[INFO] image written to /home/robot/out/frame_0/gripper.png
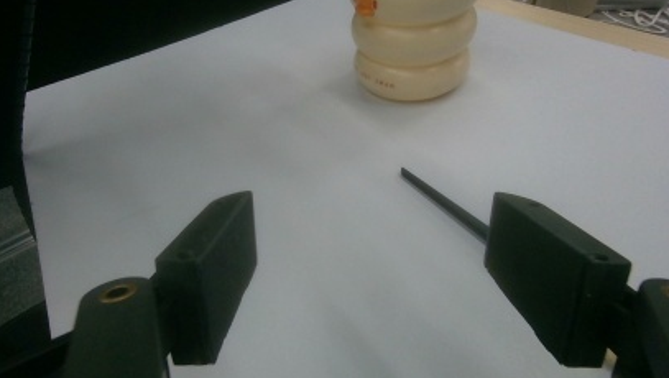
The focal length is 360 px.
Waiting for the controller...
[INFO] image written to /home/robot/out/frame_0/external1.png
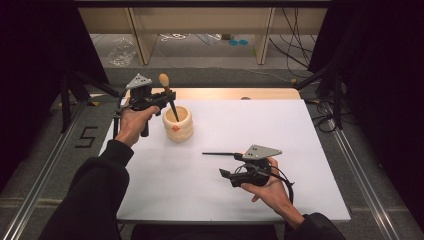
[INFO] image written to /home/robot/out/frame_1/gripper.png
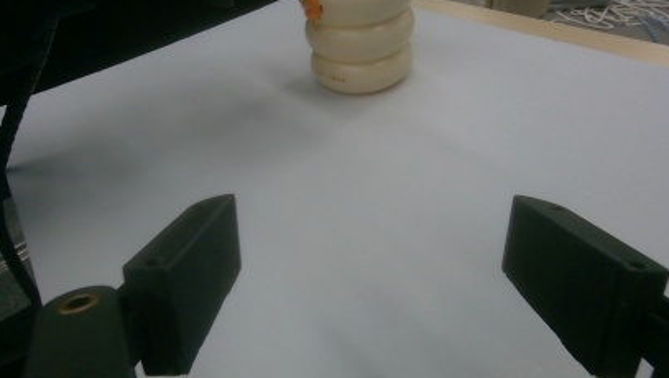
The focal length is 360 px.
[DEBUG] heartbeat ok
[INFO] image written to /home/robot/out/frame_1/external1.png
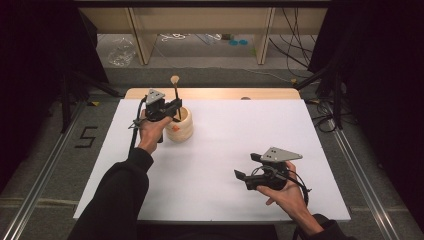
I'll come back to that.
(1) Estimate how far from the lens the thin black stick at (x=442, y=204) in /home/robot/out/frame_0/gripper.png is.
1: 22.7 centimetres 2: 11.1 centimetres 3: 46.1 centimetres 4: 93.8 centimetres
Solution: 1
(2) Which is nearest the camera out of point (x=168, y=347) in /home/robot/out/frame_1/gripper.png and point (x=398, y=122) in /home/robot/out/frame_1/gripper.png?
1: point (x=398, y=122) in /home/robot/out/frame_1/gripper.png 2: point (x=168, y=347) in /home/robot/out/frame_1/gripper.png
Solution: 2
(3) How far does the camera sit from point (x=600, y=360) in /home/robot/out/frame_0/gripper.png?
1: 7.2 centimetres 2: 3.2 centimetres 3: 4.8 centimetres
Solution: 1
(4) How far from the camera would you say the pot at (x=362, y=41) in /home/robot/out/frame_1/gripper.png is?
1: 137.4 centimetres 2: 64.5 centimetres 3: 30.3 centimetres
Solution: 3
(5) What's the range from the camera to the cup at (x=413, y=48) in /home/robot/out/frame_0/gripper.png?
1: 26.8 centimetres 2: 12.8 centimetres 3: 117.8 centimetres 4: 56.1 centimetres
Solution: 1
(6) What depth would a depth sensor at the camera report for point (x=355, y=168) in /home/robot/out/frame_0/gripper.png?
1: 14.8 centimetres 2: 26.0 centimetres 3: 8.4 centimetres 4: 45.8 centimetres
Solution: 2
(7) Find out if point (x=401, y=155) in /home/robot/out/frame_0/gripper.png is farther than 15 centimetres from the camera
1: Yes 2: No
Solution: 1
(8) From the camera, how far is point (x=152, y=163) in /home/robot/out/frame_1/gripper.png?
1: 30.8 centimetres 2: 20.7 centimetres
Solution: 1
